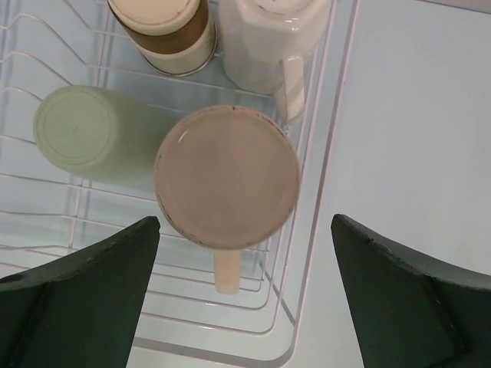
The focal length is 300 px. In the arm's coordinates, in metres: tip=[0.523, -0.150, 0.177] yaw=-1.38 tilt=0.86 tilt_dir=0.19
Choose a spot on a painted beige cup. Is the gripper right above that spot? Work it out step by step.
Painted beige cup: at (227, 169)
Going straight down, the gripper lands at: (244, 220)
Offset right in the image ≈ -0.009 m
Offset up in the image ≈ 0.027 m
Image right, in the arm's axes = (cos(yaw), sin(yaw)) = (cos(-1.38), sin(-1.38)) = (0.190, -0.982)
Image up, in the arm's axes = (-sin(yaw), cos(yaw)) = (0.982, 0.190)
Move = offset right × image right + offset up × image up = -0.009 × (0.190, -0.982) + 0.027 × (0.982, 0.190) = (0.025, 0.014) m
Target = tip + move = (0.523, -0.150) + (0.025, 0.014) = (0.548, -0.136) m
Distance to move = √(0.025² + 0.014²) = 0.029 m
Lined up (within 0.02 m)? 0.029 ≥ 0.02, so no
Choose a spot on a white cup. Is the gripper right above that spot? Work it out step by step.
White cup: at (268, 34)
Going straight down, the gripper lands at: (244, 220)
Offset right in the image ≈ 0.016 m
Offset up in the image ≈ 0.112 m
Image right, in the arm's axes = (cos(yaw), sin(yaw)) = (cos(-1.38), sin(-1.38)) = (0.190, -0.982)
Image up, in the arm's axes = (-sin(yaw), cos(yaw)) = (0.982, 0.190)
Move = offset right × image right + offset up × image up = 0.016 × (0.190, -0.982) + 0.112 × (0.982, 0.190) = (0.113, 0.006) m
Target = tip + move = (0.523, -0.150) + (0.113, 0.006) = (0.636, -0.144) m
Distance to move = √(0.113² + 0.006²) = 0.113 m
Lined up (within 0.02 m)? 0.113 ≥ 0.02, so no
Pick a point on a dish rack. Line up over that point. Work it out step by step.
Dish rack: at (58, 42)
Going straight down, the gripper lands at: (244, 220)
Offset right in the image ≈ -0.190 m
Offset up in the image ≈ 0.162 m
Image right, in the arm's axes = (cos(yaw), sin(yaw)) = (cos(-1.38), sin(-1.38)) = (0.190, -0.982)
Image up, in the arm's axes = (-sin(yaw), cos(yaw)) = (0.982, 0.190)
Move = offset right × image right + offset up × image up = -0.190 × (0.190, -0.982) + 0.162 × (0.982, 0.190) = (0.123, 0.217) m
Target = tip + move = (0.523, -0.150) + (0.123, 0.217) = (0.646, 0.067) m
Distance to move = √(0.123² + 0.217²) = 0.249 m
Lined up before the move (within 0.02 m)? 0.249 ≥ 0.02, so no
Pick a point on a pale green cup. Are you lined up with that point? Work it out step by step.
Pale green cup: at (94, 132)
Going straight down, the gripper lands at: (244, 220)
Offset right in the image ≈ -0.093 m
Offset up in the image ≈ 0.052 m
Image right, in the arm's axes = (cos(yaw), sin(yaw)) = (cos(-1.38), sin(-1.38)) = (0.190, -0.982)
Image up, in the arm's axes = (-sin(yaw), cos(yaw)) = (0.982, 0.190)
Move = offset right × image right + offset up × image up = -0.093 × (0.190, -0.982) + 0.052 × (0.982, 0.190) = (0.033, 0.101) m
Target = tip + move = (0.523, -0.150) + (0.033, 0.101) = (0.556, -0.049) m
Distance to move = √(0.033² + 0.101²) = 0.106 m
Lined up (within 0.02 m)? 0.106 ≥ 0.02, so no
